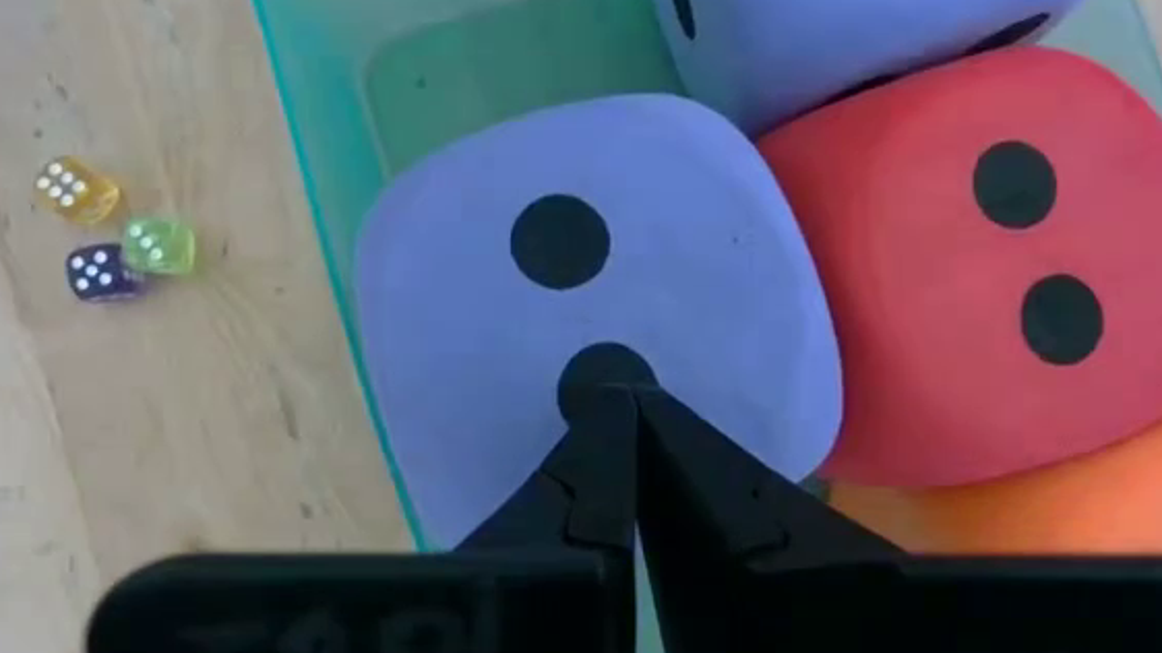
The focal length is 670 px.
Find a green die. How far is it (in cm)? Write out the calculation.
Position in the image: (158, 240)
Endpoints: (159, 220), (159, 273)
Size in the image = 273 - 220 = 53 px
Real size ≈ 1.5 cm
Depth = focal length * real size / size in the image = 670 * 1.5 / 53 = 19.0 cm
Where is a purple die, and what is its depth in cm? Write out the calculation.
Position in the image: (102, 282)
Endpoints: (100, 244), (106, 300)
Size in the image = sqrt((106 - 100)^2 + (300 - 244)^2) = 56 px
Real size ≈ 1.5 cm
Depth = focal length * real size / size in the image = 670 * 1.5 / 56 = 17.9 cm
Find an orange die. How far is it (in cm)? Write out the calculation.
Position in the image: (79, 193)
Endpoints: (61, 214), (91, 170)
Size in the image = sqrt((91 - 61)^2 + (214 - 170)^2) = 53 px
Real size ≈ 1.4 cm
Depth = focal length * real size / size in the image = 670 * 1.4 / 53 = 17.7 cm
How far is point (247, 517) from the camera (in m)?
0.183
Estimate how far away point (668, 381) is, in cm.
11.2
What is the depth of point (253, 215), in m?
0.187
